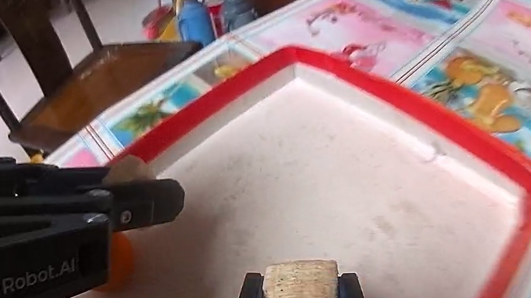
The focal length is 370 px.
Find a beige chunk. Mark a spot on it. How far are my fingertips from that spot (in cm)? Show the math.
Where the fingertips would meet: pixel (299, 289), depth ~ 12.9 cm
Beige chunk: pixel (298, 289), depth ~ 10.9 cm
Forward = object depth - fingertip depth = 10.9 - 12.9 = -2.0 cm
Right of the fingertips ~ -0.1 cm
Down from the fingertips ~ -0.6 cm
Distance = sqrt(forward**2 + right**2 + down**2) = sqrt((-2.0)**2 + (-0.1)**2 + (-0.6)**2) = 2.1 cm
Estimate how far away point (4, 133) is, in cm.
158.5
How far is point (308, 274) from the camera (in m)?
0.11
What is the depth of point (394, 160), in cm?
21.2
